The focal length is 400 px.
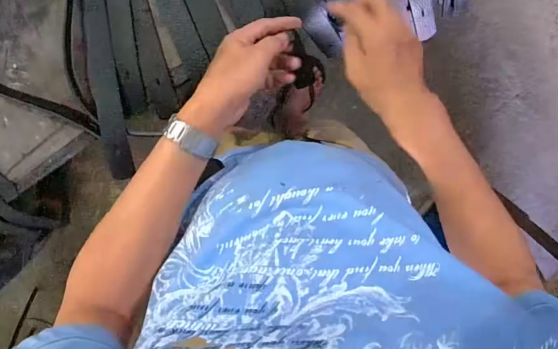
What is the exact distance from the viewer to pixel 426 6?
0.486m

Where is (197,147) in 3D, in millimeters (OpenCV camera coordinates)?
(-77, -25, 365)

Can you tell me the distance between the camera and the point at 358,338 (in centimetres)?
22.7

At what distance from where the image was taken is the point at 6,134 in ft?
1.619

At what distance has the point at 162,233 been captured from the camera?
35.3cm

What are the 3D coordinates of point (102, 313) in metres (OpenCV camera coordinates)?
(-0.154, 0.126, 0.311)

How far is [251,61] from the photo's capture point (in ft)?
1.220

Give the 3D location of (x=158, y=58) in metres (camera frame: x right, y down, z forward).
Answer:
(-0.155, -0.150, 0.479)

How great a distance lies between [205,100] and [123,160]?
0.219 meters

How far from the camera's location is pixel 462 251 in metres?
0.376

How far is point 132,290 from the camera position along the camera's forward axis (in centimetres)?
33.0

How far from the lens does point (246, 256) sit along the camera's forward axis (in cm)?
28.5

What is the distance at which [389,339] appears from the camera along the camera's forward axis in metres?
0.227

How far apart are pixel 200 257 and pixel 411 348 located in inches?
6.89

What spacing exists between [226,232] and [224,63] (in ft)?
0.536
